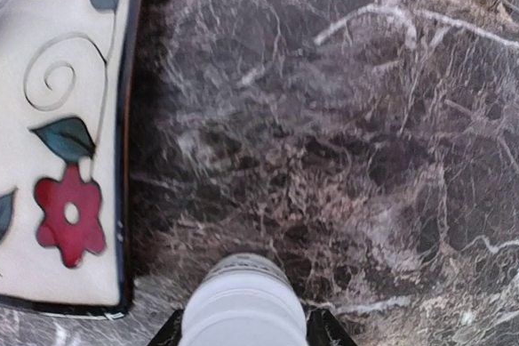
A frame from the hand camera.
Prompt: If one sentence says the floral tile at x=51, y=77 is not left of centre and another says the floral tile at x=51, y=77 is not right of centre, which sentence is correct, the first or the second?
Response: the second

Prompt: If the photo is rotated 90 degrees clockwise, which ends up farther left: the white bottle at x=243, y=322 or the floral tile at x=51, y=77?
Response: the white bottle

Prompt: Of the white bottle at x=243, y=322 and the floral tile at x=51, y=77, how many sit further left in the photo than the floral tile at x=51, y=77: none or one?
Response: none

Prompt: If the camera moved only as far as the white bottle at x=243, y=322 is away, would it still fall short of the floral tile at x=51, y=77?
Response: yes

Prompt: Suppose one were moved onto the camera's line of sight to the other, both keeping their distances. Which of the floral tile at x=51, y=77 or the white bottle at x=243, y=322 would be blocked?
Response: the floral tile

